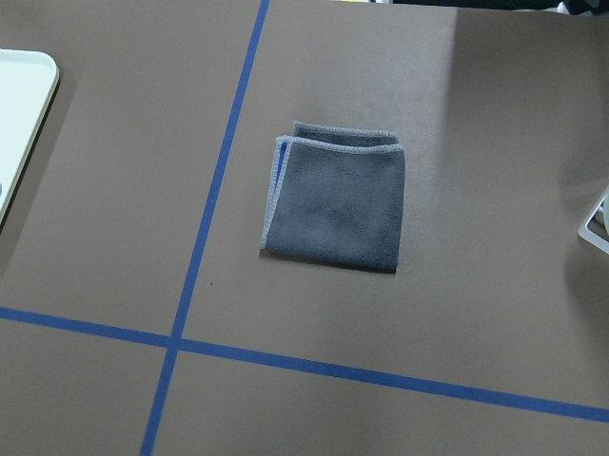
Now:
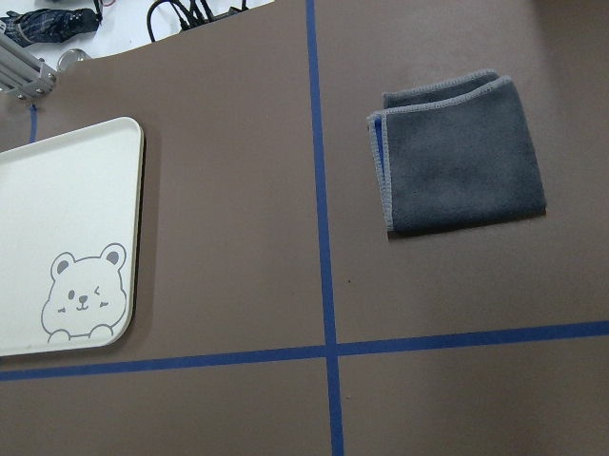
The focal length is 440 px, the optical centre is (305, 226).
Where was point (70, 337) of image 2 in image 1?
out of view
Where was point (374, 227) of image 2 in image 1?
[250, 240]
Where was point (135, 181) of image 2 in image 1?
[33, 122]
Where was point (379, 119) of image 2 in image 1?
[286, 143]
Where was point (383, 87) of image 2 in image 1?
[301, 114]
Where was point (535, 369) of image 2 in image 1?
[341, 403]
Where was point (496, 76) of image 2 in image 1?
[394, 141]
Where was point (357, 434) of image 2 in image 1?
[172, 425]
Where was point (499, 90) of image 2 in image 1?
[391, 155]
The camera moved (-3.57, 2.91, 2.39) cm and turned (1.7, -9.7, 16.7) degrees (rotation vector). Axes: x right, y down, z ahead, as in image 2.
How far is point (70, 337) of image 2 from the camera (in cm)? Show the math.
Match in image 1: out of view, so can't triangulate
Depth ≈ 46.3 cm
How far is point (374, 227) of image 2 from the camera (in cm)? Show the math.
Match in image 1: (250, 240)
Lens distortion: small
Corrected for the turn = (250, 240) rotated by (-1.7, 9.7, -16.7) degrees = (332, 257)
Shift in x = 332 − 374 = -42 px
Pixels from centre = 332 − 305 = 27 px
Depth = (focal length × move right − pixels from centre × move ahead) / shift = (440 × (-3.57) − 27 × 2.39) / (-42) = (-1570.8 − 64.53) / (-42) = -1635.33 / (-42) = 38.9 cm
